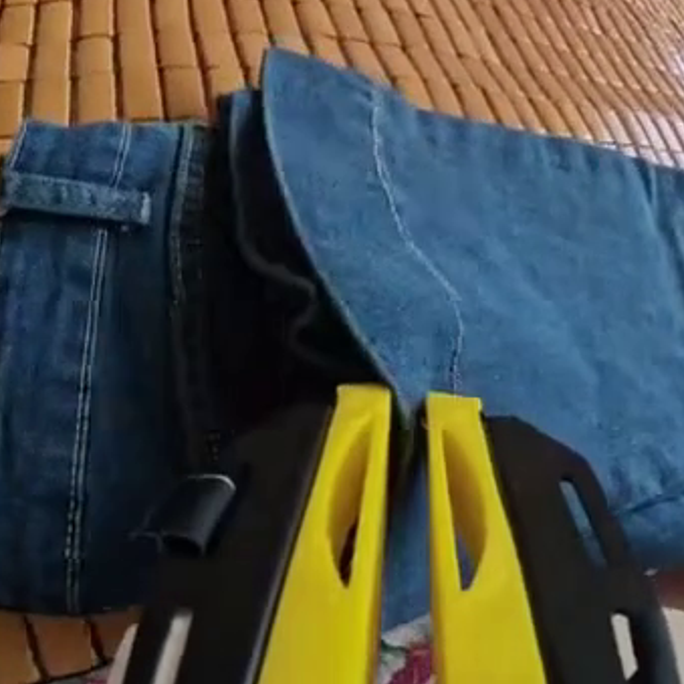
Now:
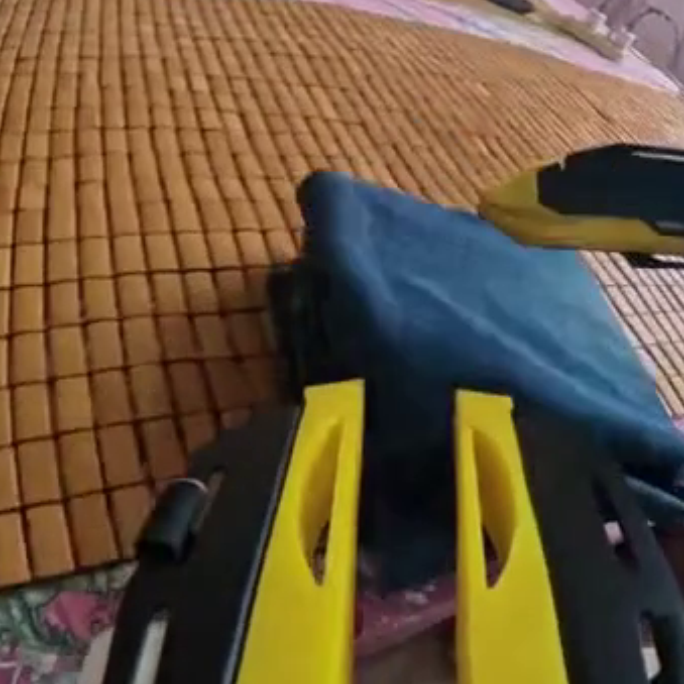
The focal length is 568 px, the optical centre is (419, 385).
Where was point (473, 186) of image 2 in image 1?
[586, 72]
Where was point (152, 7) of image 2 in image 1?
out of view
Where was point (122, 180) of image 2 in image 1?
[140, 33]
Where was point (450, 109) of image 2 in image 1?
out of view
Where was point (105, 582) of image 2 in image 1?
hidden
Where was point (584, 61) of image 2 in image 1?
out of view
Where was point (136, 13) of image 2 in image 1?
out of view
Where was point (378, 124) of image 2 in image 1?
out of view
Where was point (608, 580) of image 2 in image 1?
on the gripper
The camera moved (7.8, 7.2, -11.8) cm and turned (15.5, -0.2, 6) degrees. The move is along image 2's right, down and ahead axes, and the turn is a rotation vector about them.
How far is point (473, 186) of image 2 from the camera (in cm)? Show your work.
Match in image 1: (586, 72)
Lens distortion: too large to triangulate
Estimated depth ≈ 69.1 cm
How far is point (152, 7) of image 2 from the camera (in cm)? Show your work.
Match in image 1: out of view, so can't triangulate
Estimated depth ≈ 71.6 cm
